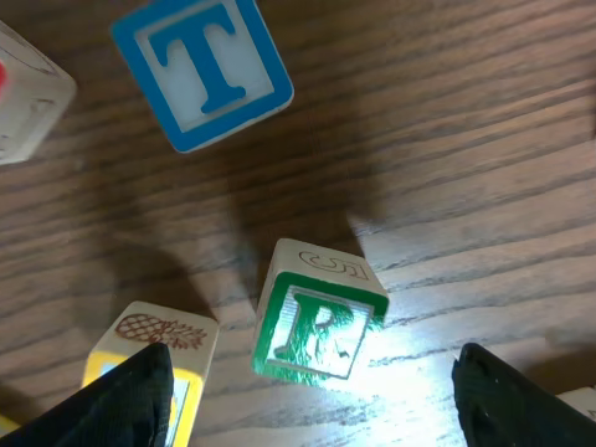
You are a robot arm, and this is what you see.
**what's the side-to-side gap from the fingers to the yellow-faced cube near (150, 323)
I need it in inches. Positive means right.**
-1.8

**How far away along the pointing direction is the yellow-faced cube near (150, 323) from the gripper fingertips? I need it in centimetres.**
2.3

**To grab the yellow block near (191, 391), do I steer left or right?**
left

